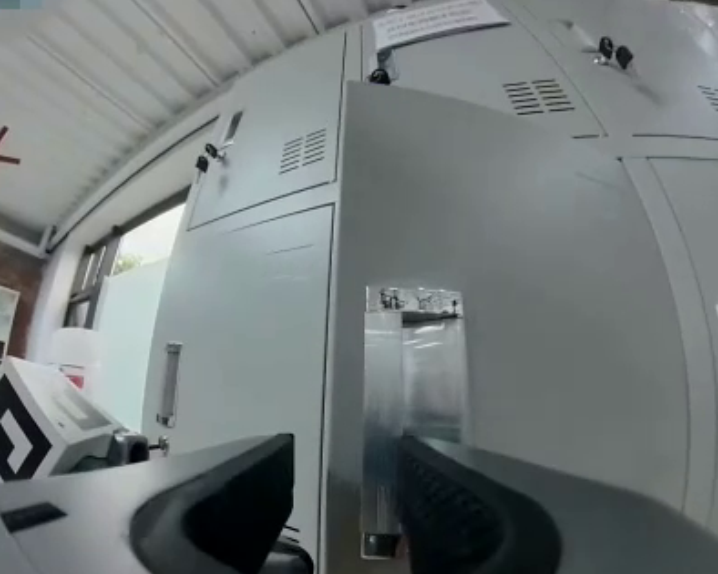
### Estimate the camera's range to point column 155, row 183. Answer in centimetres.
181.6cm

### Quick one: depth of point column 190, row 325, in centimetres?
31.2cm

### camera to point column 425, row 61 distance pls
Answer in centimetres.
32.8cm

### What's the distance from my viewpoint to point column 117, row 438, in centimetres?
11.7cm

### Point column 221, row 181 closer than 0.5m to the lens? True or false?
True

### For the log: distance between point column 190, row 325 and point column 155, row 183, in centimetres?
223.3cm

